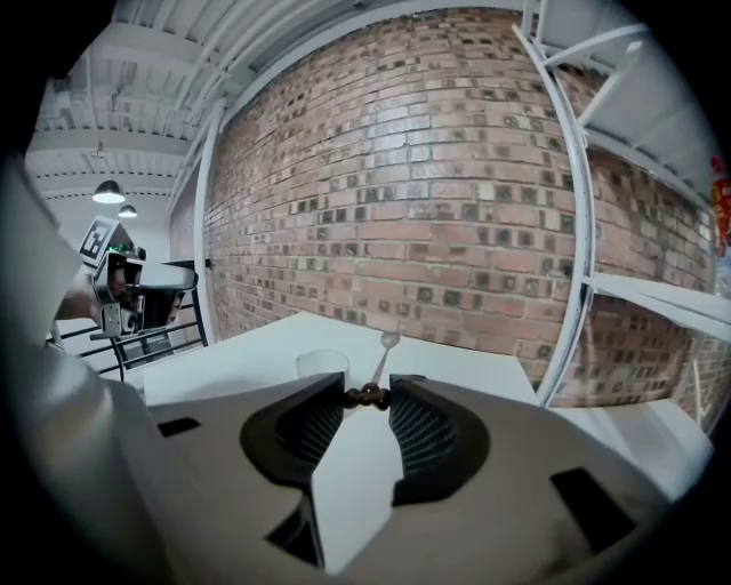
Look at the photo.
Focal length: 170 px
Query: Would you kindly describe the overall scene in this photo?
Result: A gripper with dark, textured fingers reaches over a white table, with a small brown beaded-looking object at its fingertips and a clear cup and a spoon-like utensil beyond. Behind the table is a brick wall with white metal framing and shelving to the right. On the left, another mechanical device with a black-and-white square marker is visible, along with hanging lamps under a white ceiling.
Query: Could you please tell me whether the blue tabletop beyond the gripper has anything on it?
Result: The tabletop is white, not blue; it has items on it.
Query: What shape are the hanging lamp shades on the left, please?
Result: Dome-shaped.
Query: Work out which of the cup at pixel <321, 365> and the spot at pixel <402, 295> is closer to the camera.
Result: cup at pixel <321, 365>
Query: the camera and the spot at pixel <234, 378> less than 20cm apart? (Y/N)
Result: N.
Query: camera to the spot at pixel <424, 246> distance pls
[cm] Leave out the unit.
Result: 48.0
